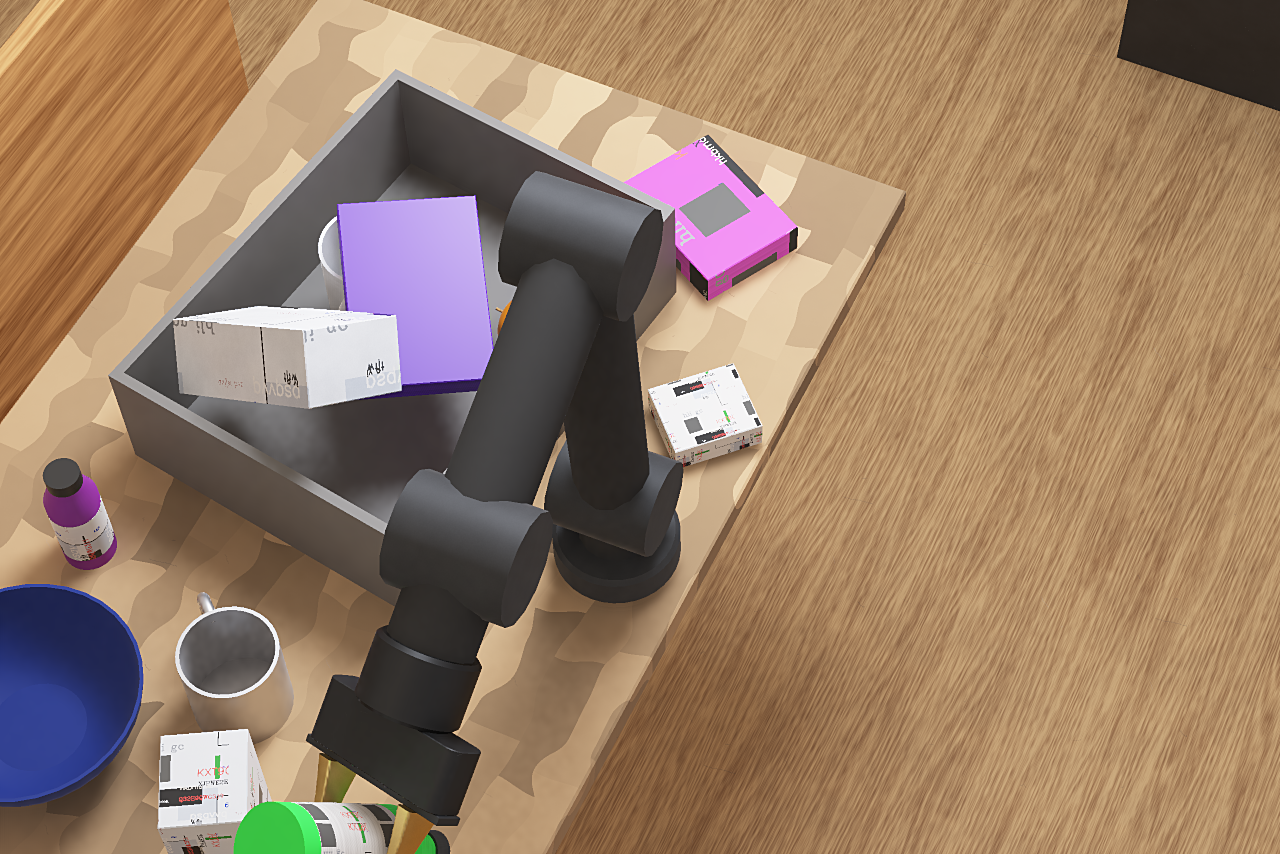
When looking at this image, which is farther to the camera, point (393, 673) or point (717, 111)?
point (717, 111)

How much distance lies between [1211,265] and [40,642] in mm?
1685

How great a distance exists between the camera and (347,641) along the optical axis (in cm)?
206.3

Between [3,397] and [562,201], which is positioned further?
[3,397]

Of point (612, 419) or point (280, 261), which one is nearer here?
point (612, 419)

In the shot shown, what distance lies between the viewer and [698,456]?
7.037 ft

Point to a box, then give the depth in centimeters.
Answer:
(717,217), 226.2 centimeters

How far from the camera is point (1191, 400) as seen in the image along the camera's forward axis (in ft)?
9.977

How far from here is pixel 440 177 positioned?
233.1 cm

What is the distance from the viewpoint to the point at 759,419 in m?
2.145

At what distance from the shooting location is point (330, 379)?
6.466 ft

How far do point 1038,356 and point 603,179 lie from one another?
3.459 ft

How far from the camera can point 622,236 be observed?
5.490 ft

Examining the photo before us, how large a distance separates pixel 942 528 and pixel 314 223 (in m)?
1.008

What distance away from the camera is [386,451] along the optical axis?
7.099ft

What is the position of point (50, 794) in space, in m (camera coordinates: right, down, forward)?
(-0.452, 0.282, 1.921)

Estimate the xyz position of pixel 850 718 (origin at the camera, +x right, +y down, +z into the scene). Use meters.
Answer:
(0.237, 0.328, 2.812)

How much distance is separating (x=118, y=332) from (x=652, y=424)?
0.491 m
